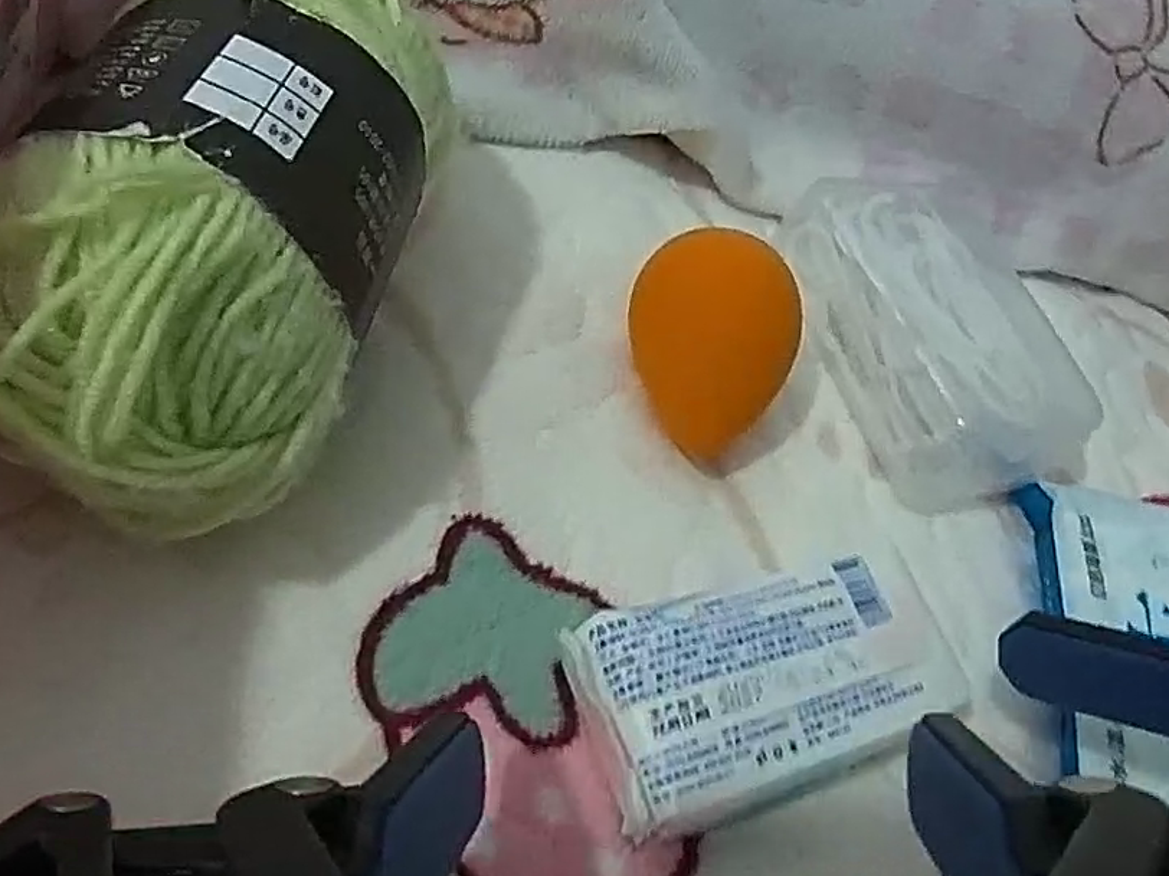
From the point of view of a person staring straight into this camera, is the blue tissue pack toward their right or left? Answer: left
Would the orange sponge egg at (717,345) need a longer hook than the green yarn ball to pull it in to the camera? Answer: yes
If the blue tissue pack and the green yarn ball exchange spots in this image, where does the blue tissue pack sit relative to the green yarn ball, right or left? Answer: left
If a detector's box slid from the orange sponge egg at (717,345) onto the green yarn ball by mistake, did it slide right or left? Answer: left
